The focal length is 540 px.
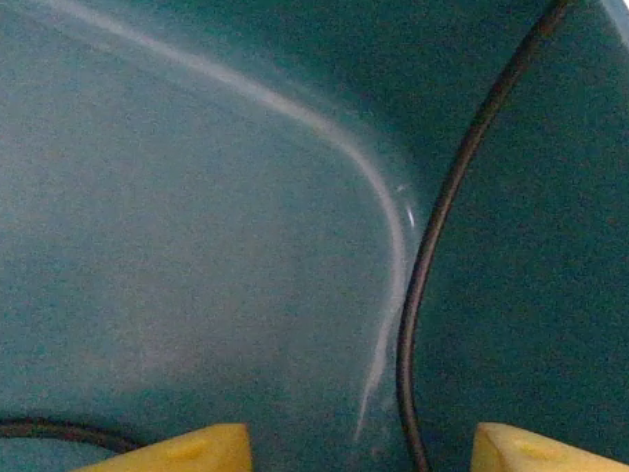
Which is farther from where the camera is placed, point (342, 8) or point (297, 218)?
point (297, 218)

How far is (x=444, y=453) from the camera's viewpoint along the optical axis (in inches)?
4.57

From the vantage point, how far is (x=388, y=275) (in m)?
0.132

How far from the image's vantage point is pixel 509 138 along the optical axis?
0.110 meters

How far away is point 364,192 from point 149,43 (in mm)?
56

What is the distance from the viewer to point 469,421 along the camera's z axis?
4.46 inches

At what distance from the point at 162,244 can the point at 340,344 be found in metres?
0.046

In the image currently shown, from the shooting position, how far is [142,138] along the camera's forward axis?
112 millimetres

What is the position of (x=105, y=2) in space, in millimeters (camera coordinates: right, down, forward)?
(-39, -44, 107)

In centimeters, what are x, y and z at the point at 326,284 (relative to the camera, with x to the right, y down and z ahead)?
(0.3, 1.1, 12.6)

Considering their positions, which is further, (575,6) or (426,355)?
(426,355)

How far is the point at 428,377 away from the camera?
127mm

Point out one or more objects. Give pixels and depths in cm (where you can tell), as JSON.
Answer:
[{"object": "teal tray", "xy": [564, 202], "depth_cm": 10.5}, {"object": "black cable", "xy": [420, 271]}]

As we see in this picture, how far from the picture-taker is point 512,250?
0.379ft

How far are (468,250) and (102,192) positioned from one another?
8.0cm

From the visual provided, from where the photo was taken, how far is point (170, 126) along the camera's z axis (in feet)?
0.376

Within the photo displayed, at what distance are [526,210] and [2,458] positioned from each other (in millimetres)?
110
